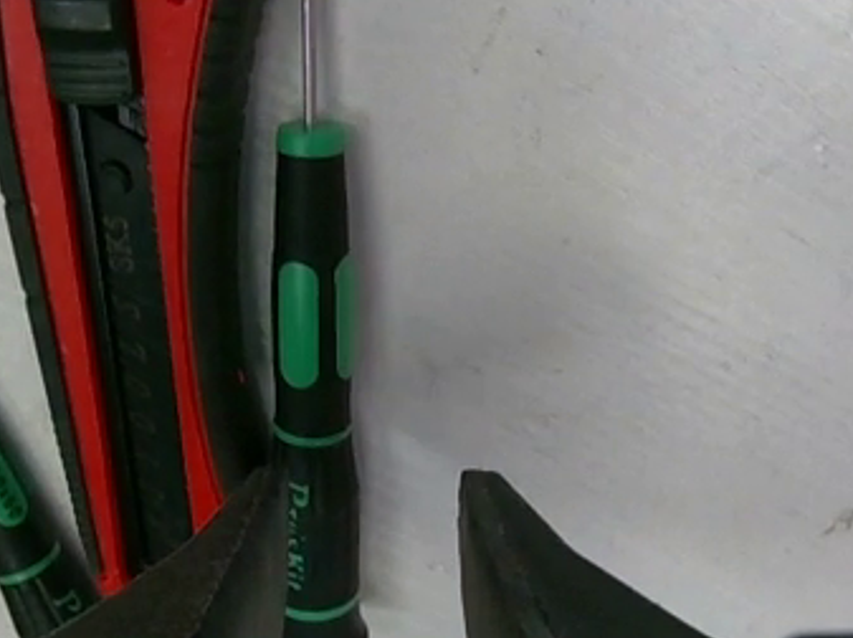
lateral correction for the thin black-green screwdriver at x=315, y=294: 0.8 cm to the left.
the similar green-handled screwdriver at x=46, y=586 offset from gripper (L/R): 6.1 cm to the left.
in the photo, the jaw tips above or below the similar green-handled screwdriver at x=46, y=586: Above.
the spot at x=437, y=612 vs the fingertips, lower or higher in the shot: Lower.
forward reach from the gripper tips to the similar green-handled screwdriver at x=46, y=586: 0.8 cm.
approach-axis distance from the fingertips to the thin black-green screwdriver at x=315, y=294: 2.3 cm.
